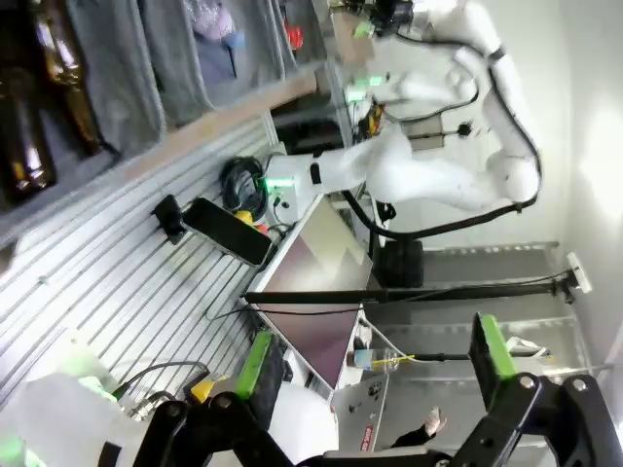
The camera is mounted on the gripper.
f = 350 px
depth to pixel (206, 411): 95 mm
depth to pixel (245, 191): 846 mm
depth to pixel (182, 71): 356 mm
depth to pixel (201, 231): 576 mm
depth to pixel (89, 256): 457 mm
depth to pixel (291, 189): 934 mm
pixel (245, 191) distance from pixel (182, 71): 495 mm
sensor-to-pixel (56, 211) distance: 217 mm
